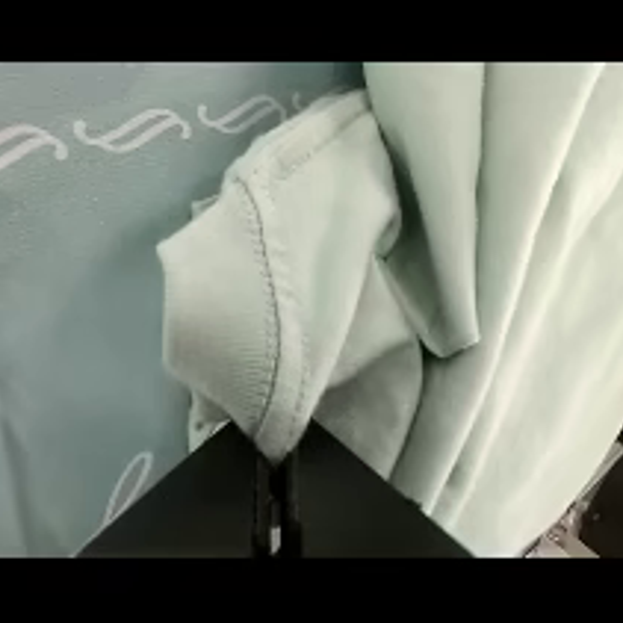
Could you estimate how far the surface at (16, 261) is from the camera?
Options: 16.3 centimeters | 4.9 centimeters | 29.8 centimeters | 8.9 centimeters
16.3 centimeters

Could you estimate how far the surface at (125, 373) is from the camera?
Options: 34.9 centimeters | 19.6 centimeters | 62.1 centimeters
19.6 centimeters

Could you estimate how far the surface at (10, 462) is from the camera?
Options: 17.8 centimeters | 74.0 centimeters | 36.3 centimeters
17.8 centimeters

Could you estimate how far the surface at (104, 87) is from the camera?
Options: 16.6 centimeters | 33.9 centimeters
16.6 centimeters

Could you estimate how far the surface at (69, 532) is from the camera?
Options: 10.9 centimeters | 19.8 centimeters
19.8 centimeters

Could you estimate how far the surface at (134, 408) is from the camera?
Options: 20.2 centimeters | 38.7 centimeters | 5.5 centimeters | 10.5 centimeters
20.2 centimeters

